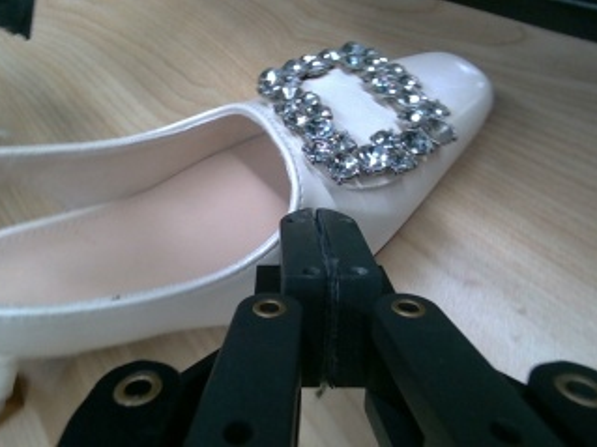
Let me know the depth of the spot at pixel (433,28). Use centimeters. 17.8 cm
Say the depth of the spot at pixel (412,28). Use centimeters. 18.2 cm
From the camera, how far is the spot at pixel (517,288) (centimeters)? 11.9 cm
closer to camera: the spot at pixel (530,345) or the spot at pixel (2,219)? the spot at pixel (530,345)
Please identify which of the spot at pixel (524,163) and the spot at pixel (176,49) is nearest the camera. the spot at pixel (524,163)
How far off is the spot at pixel (2,219) from the spot at pixel (530,345) (centimeters)? 23.8 cm
Please determine how far apart the spot at pixel (412,28) and the spot at pixel (176,49) are. Use centimeters. 13.0 cm
